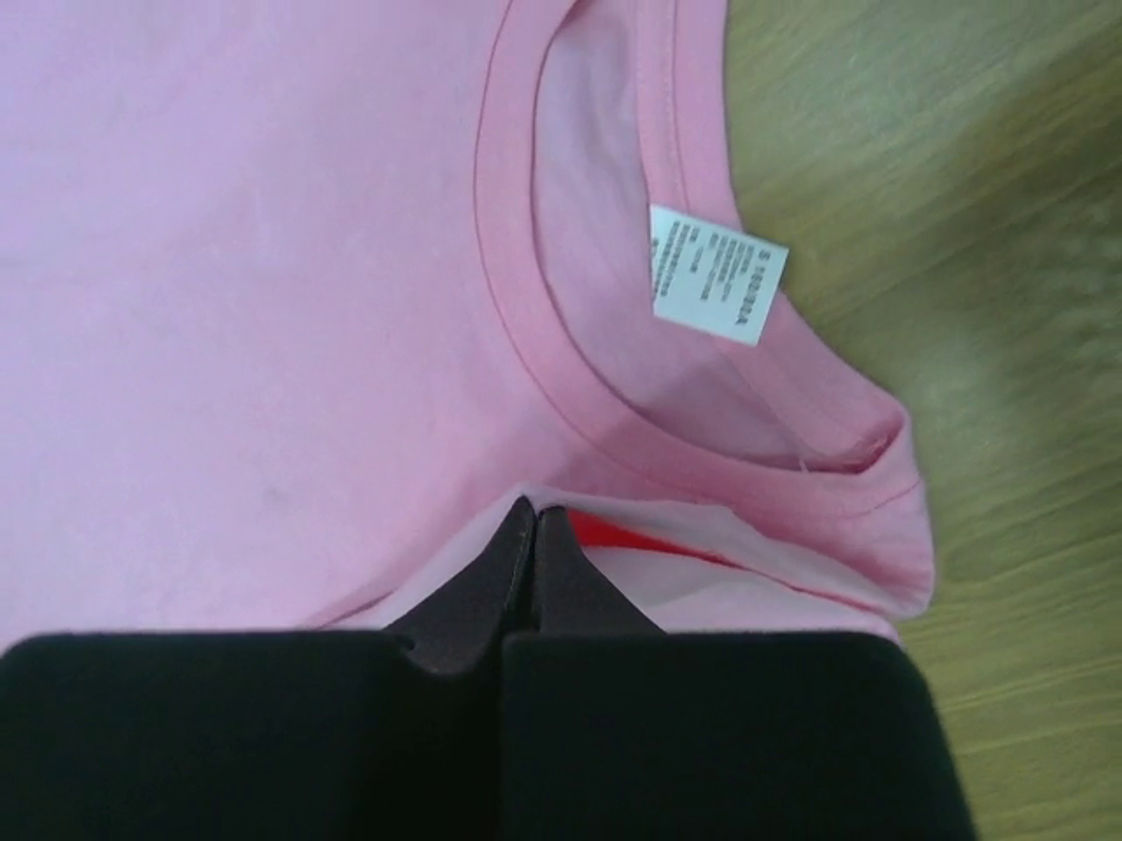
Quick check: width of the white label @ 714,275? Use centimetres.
My estimate is 4 cm.
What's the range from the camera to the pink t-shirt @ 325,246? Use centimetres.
The depth is 24 cm.
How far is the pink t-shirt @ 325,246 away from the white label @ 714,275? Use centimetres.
Roughly 14 cm.
